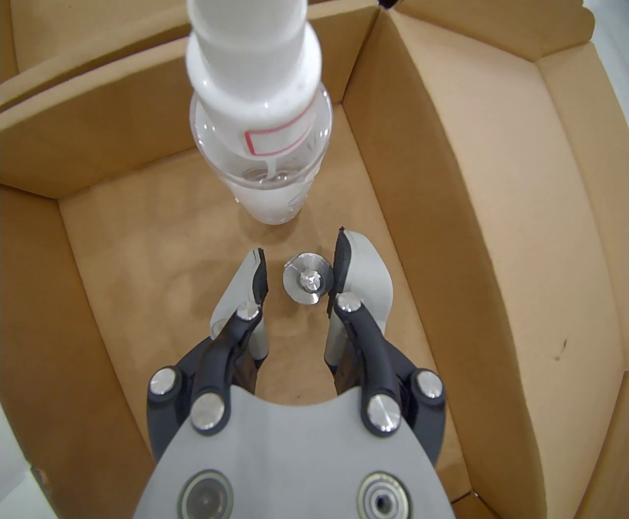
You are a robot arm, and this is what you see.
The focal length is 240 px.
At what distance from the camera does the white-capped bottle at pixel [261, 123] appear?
~4.7 centimeters.
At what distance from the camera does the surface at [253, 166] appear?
~6.3 centimeters.
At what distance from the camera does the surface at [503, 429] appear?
~12.0 centimeters.
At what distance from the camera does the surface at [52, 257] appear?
~13.2 centimeters.
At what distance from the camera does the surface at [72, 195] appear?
~14.8 centimeters.
